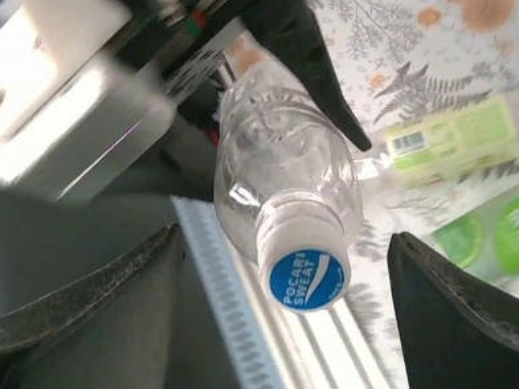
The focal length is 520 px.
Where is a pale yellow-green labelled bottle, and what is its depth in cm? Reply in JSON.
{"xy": [454, 139], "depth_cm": 41.0}
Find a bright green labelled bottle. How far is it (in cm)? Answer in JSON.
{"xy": [503, 236], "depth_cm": 37.7}
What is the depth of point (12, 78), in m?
0.12
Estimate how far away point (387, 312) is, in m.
0.46
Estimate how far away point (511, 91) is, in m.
0.46
